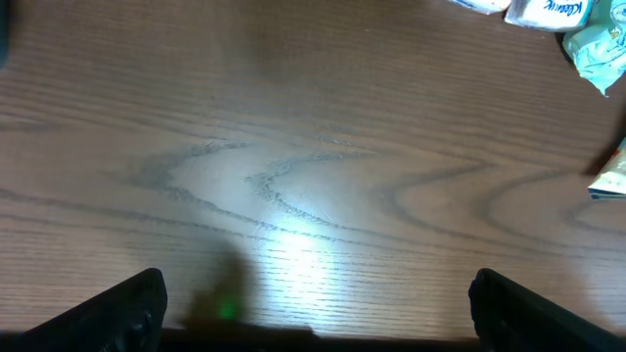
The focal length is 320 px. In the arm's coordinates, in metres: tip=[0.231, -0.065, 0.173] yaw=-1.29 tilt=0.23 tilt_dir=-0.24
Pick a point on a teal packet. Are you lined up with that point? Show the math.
Teal packet: at (594, 47)
Spot straight below the gripper: (289, 162)
Offset right in the picture ≈ 0.238 m
Offset up in the picture ≈ 0.095 m
Picture right, in the arm's axes = (cos(yaw), sin(yaw)) = (cos(-1.29), sin(-1.29)) = (0.277, -0.961)
Picture up, in the arm's axes = (-sin(yaw), cos(yaw)) = (0.961, 0.277)
Move = offset right × picture right + offset up × picture up = 0.238 × (0.277, -0.961) + 0.095 × (0.961, 0.277) = (0.157, -0.202) m
New position = tip + move = (0.231, -0.065) + (0.157, -0.202) = (0.388, -0.267) m
Length of the move = √(0.157² + (-0.202)²) = 0.256 m
Lined up (within 0.02 m)? 0.256 ≥ 0.02, so no
